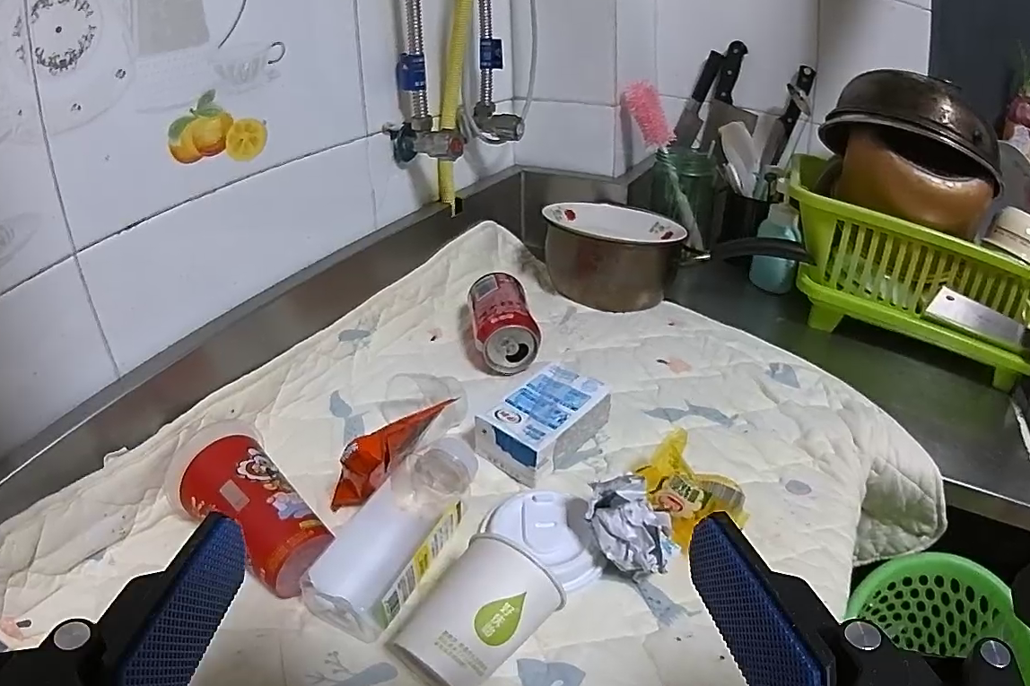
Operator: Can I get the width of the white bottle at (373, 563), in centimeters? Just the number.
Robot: 5.9
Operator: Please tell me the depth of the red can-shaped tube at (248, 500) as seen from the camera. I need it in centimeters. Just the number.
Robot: 33.3
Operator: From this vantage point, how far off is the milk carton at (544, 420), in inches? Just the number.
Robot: 17.0
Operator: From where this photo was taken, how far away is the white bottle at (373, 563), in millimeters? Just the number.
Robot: 335
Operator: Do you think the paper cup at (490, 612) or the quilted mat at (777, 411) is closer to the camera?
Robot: paper cup
